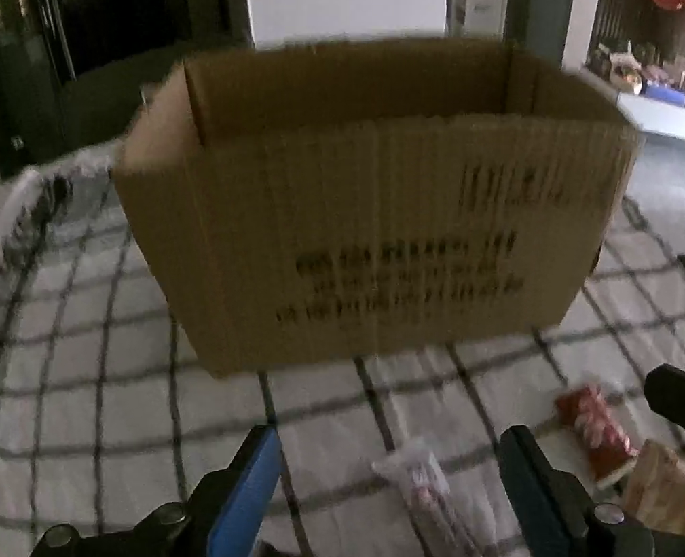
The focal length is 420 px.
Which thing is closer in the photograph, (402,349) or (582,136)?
(582,136)

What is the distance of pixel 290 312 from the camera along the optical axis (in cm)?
20.6

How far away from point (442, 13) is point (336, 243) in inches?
50.11

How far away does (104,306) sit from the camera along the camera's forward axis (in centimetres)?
30.1

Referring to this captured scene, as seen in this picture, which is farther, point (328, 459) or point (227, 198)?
point (328, 459)

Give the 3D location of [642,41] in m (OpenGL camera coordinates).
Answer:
(1.675, 1.474, -1.687)

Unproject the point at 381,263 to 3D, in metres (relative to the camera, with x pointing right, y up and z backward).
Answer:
(0.018, 0.007, -0.187)

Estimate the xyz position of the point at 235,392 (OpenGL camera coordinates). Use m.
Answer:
(-0.065, -0.067, -0.239)

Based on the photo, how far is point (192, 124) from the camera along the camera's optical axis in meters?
0.254

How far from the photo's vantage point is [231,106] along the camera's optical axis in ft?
0.853

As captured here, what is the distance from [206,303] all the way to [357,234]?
0.264ft

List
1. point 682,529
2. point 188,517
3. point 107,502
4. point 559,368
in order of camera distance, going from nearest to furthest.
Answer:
point 188,517 → point 682,529 → point 107,502 → point 559,368

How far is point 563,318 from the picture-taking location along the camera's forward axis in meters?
0.257

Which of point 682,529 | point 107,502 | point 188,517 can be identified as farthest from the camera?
point 107,502

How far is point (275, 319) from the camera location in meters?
0.209

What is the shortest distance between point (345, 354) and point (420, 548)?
117mm

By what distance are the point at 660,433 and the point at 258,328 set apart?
0.813 feet

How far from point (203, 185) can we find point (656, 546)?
0.564 feet

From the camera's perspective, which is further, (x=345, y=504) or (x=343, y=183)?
(x=345, y=504)

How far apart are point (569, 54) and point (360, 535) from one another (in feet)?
8.887

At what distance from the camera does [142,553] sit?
6.1 centimetres

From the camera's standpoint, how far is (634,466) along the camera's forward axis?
15.9 cm

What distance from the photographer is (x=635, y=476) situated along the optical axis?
0.156m
